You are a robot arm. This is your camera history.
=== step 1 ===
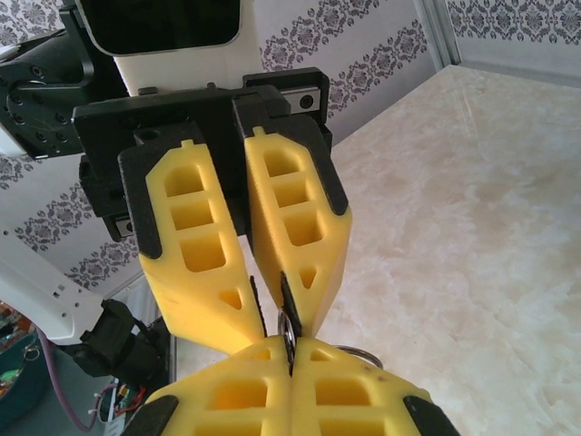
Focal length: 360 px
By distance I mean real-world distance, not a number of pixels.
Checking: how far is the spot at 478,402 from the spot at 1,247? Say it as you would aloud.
Fifty centimetres
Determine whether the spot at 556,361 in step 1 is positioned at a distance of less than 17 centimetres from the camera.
No
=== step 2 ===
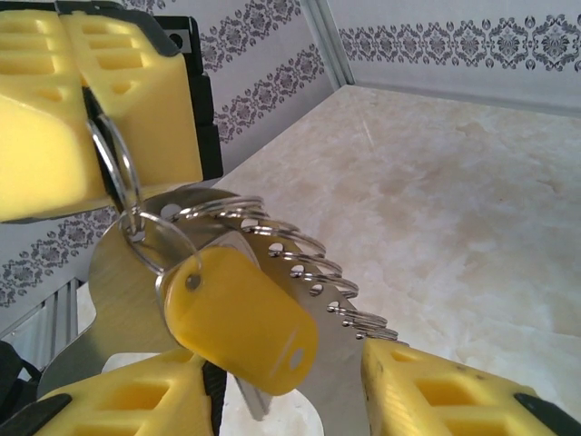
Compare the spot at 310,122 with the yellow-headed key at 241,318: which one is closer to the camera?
The yellow-headed key at 241,318
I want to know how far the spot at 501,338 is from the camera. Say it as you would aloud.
Thirty centimetres
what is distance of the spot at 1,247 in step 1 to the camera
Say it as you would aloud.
Thirty-nine centimetres
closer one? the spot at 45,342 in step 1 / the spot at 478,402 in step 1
The spot at 478,402 in step 1
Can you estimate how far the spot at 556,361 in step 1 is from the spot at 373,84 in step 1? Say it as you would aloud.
Sixty-two centimetres
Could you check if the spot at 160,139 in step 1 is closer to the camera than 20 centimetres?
Yes
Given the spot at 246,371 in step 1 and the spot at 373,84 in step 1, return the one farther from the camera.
The spot at 373,84 in step 1
